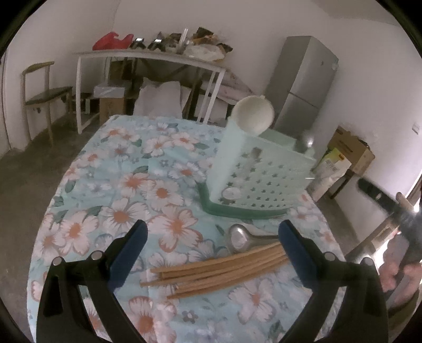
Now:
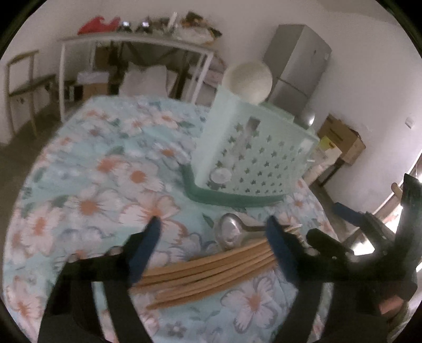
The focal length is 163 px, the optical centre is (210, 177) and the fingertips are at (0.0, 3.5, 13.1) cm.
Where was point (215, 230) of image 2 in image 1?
[226, 237]
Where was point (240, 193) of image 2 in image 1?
[247, 207]
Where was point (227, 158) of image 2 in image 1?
[236, 179]
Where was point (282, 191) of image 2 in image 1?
[285, 205]
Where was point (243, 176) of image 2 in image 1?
[250, 193]
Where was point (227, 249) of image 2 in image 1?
[235, 253]
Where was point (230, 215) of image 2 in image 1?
[238, 225]
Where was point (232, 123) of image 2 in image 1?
[239, 152]
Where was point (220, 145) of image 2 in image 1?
[230, 170]
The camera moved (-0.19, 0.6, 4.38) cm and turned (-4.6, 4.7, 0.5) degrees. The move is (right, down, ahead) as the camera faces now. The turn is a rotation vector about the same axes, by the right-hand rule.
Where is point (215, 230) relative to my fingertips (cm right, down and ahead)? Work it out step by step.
Same point in image 1: (226, 237)
Lens distortion: small
With the camera's turn undone = (226, 237) rotated by (4.6, -4.7, -0.5) degrees = (213, 222)
Shift in y = 222 - 230 = -8 px, too small to triangulate
Depth ~ 18.8 cm
Right of the camera ~ 0.6 cm
Down from the camera ~ 6.3 cm
From the fingertips = (right, down, depth) - fingertips = (0.6, 6.3, 18.8) - (0.0, 3.5, 13.1) = (0.6, 2.8, 5.7) cm
Is that point where the fingertips would close? no
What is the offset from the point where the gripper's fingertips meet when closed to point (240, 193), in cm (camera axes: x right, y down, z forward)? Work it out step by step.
Same point in image 1: (247, 207)
Lens distortion: small
With the camera's turn undone = (247, 207) rotated by (4.6, -4.7, -0.5) degrees = (233, 193)
Shift in x = 233 - 240 = -7 px, too small to triangulate
Depth ~ 22.6 cm
Right of the camera = (x - centre x) * depth / focal length = (240 - 210) * 22.6 / 163 = 4.2 cm
Down from the camera = (y - centre y) * depth / focal length = (193 - 177) * 22.6 / 163 = 2.2 cm
From the fingertips = (right, down, depth) - fingertips = (4.2, 2.2, 22.6) - (0.0, 3.5, 13.1) = (4.2, -1.3, 9.5) cm
Is that point where the fingertips would close? no
